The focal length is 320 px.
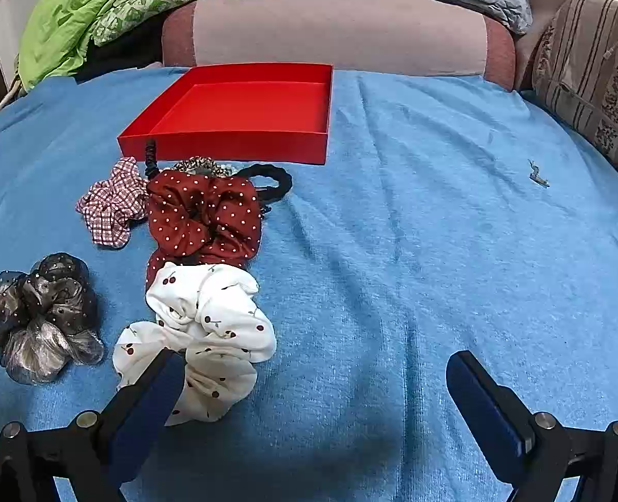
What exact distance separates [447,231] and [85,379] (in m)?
0.295

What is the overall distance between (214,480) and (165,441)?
3.5 centimetres

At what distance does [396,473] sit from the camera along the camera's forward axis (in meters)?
0.131

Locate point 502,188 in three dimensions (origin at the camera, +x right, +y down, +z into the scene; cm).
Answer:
(21.1, -7.0, 29.3)

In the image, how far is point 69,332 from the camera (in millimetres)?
148

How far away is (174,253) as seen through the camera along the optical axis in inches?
7.13

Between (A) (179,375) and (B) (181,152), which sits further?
(B) (181,152)

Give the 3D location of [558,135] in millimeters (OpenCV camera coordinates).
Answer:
(442, -211, 405)

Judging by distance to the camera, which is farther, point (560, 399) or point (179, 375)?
point (560, 399)

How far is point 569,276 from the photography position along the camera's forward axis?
0.213 m

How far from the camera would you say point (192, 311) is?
0.151 m

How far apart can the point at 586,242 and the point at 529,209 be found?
80mm

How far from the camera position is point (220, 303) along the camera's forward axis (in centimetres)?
15.1

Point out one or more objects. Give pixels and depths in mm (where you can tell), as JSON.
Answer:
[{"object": "checked scrunchie", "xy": [114, 204], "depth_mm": 223}, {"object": "red dotted scrunchie", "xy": [203, 219], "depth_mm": 190}, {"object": "black hair band", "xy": [272, 173]}, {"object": "red tray", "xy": [224, 145], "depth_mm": 299}, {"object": "white cherry scrunchie", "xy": [203, 332], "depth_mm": 150}]

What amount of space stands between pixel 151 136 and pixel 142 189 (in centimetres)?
9.2

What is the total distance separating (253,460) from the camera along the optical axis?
0.445 ft

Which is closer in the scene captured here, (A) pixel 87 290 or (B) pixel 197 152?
(A) pixel 87 290

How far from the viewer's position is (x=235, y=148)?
30.2 centimetres
